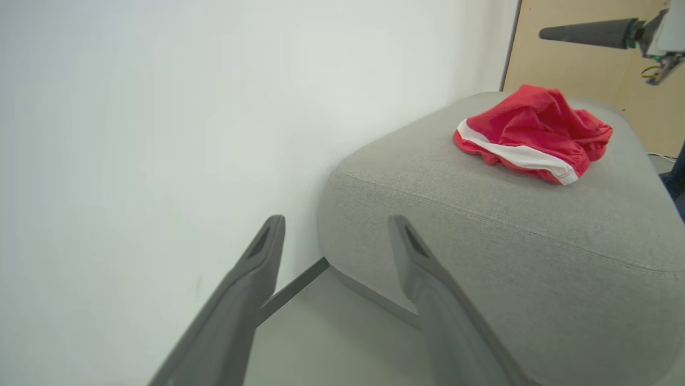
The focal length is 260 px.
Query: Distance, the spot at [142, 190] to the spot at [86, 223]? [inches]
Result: They're about 2.6 in apart.
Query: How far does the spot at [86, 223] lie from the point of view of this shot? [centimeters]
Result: About 28.2 cm from the camera.
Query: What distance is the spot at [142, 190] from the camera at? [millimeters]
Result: Depth: 317 mm.
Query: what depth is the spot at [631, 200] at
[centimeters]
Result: Roughly 32.5 cm.
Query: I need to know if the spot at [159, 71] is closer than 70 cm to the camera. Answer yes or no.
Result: Yes
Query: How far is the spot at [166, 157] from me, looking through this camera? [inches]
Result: Estimated at 12.9 in.
